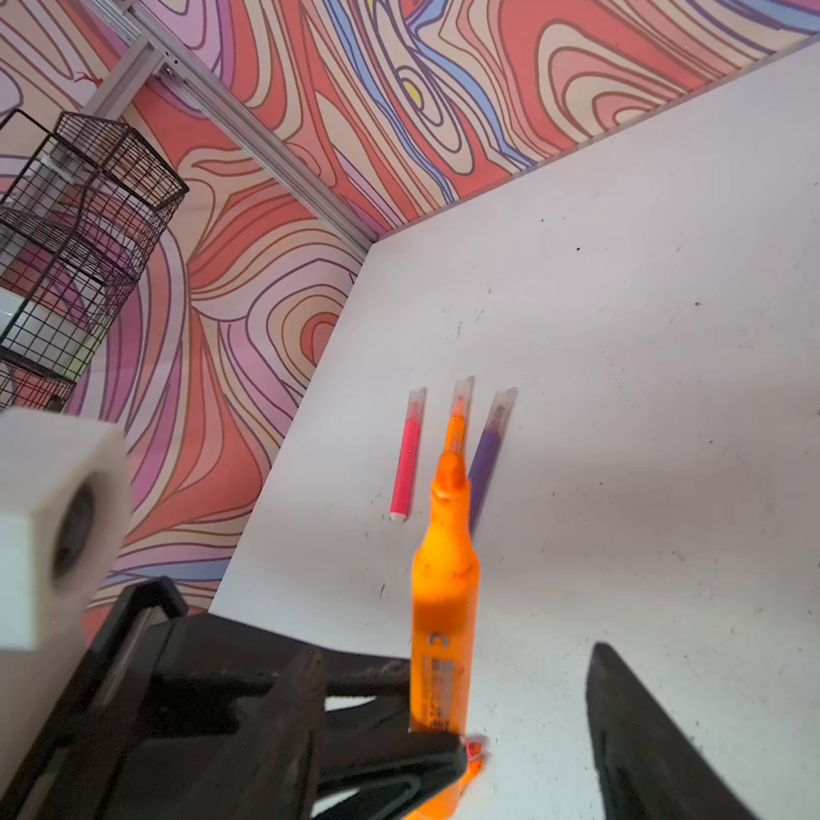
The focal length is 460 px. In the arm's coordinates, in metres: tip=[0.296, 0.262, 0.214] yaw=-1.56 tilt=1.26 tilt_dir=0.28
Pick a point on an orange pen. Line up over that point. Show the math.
Orange pen: pixel (443, 559)
Going straight down, the gripper lands at: (722, 748)
Gap right in the image: about 0.004 m
Gap up in the image: about 0.019 m
Image right, in the arm's axes = (cos(yaw), sin(yaw)) = (cos(-1.56), sin(-1.56)) = (0.011, -1.000)
Image up, in the arm's axes = (-sin(yaw), cos(yaw)) = (1.000, 0.011)
Move = gap right * image right + gap up * image up = 0.004 * (0.011, -1.000) + 0.019 * (1.000, 0.011) = (0.019, -0.004) m
Goal = tip + move = (0.296, 0.262) + (0.019, -0.004) = (0.315, 0.258) m
Length of the move = sqrt(0.019^2 + (-0.004)^2) = 0.019 m
Already lined up (within 0.02 m)? 0.019 < 0.02, so yes
